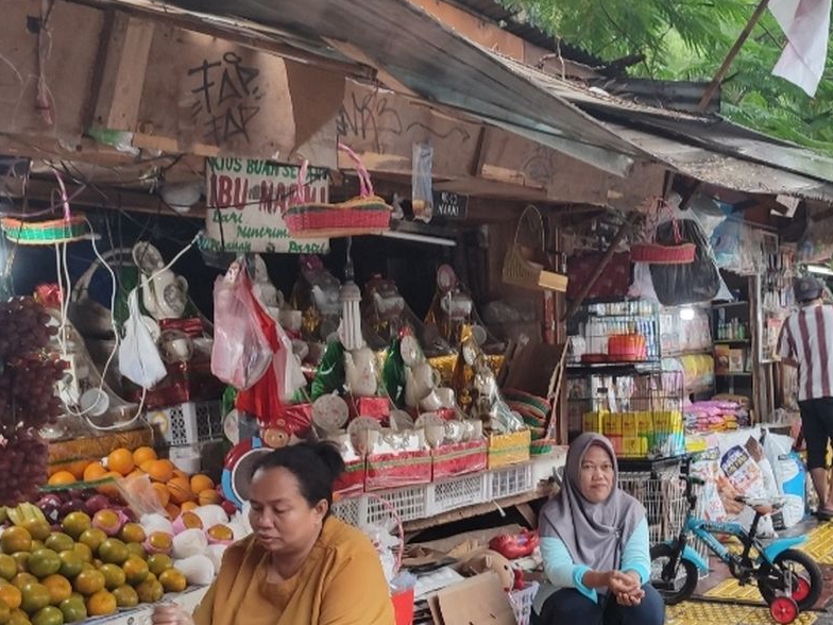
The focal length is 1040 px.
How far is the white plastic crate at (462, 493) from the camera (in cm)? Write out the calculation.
Opposite edges: (428, 501), (489, 487)
Physical span: about 37.3 cm
Span in pixels = sqrt((489 - 428)^2 + (501 - 487)^2) = 63 px
Depth = focal length * physical span / span in pixels = 1040 * 37.3 / 63 = 615.7 cm
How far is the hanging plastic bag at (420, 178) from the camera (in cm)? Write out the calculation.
Opposite edges: (422, 143), (422, 222)
Physical span: about 34.3 cm
Span in pixels = 222 - 143 = 79 px
Depth = focal length * physical span / span in pixels = 1040 * 34.3 / 79 = 451.5 cm
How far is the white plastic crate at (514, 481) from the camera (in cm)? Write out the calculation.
Opposite edges: (487, 489), (536, 478)
Physical span: about 33.0 cm
Span in pixels = sqrt((536 - 487)^2 + (489 - 478)^2) = 50 px
Depth = focal length * physical span / span in pixels = 1040 * 33.0 / 50 = 686.4 cm
